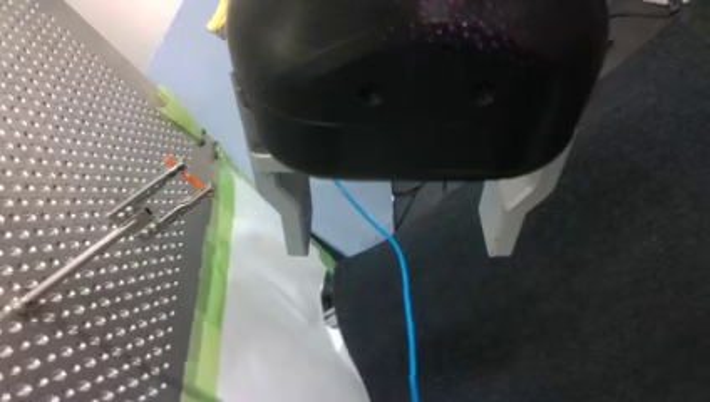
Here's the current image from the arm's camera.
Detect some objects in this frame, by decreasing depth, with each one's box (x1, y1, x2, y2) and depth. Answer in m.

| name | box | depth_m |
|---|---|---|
| green tape | [157, 85, 204, 142] | 0.730 |
| perforated metal board | [0, 0, 211, 402] | 0.532 |
| green tape | [183, 159, 236, 402] | 0.481 |
| metal rod | [0, 208, 152, 322] | 0.334 |
| metal rod | [139, 184, 214, 241] | 0.331 |
| metal rod | [107, 162, 186, 224] | 0.324 |

